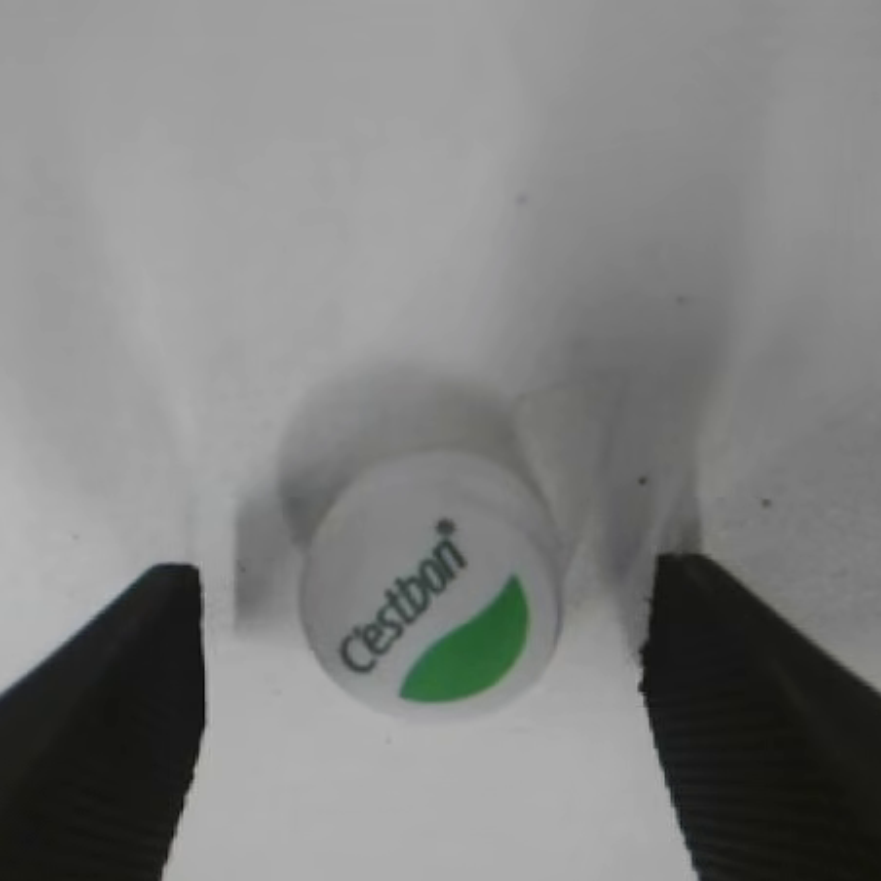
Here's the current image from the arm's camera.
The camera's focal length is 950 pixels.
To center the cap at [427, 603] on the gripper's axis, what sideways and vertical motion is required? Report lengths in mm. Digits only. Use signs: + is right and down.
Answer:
0, -11
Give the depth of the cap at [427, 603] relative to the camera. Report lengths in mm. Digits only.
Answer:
108
